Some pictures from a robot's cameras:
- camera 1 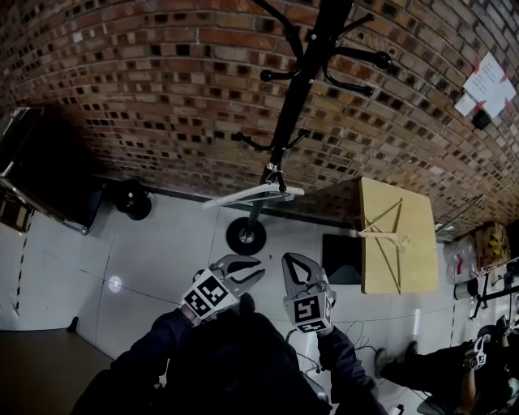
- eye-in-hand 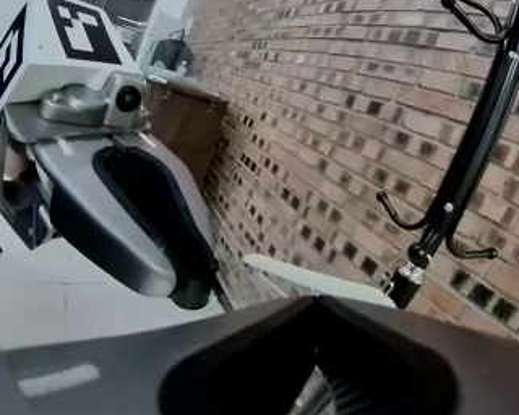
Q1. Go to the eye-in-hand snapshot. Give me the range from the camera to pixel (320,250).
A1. 81.7 cm

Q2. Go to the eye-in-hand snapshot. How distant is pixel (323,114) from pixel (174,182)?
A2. 76.7 cm

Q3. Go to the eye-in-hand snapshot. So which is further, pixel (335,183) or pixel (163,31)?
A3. pixel (163,31)

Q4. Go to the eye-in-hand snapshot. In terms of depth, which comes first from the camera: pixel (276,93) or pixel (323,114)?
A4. pixel (323,114)

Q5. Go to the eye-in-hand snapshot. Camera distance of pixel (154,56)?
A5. 211.7 cm

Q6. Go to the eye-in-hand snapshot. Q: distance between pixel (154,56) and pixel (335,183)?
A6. 232.3 cm

